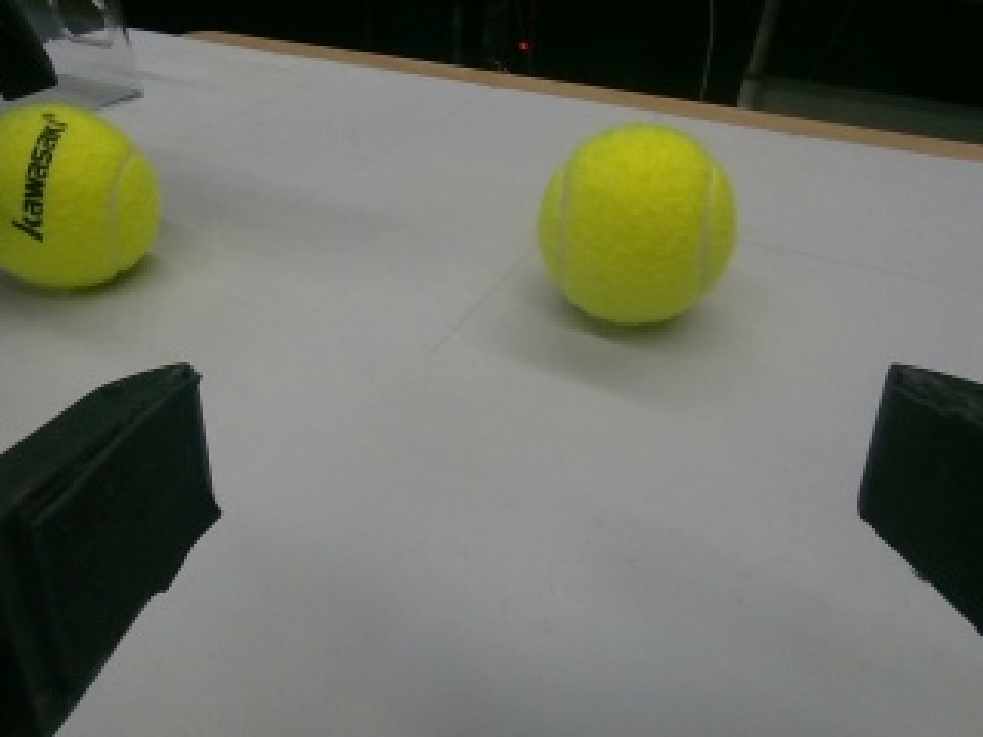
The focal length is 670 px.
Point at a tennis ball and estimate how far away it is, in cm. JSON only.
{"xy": [59, 191], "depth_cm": 22.2}
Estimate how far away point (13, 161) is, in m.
0.218
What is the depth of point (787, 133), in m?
0.395
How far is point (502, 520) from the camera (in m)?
0.172
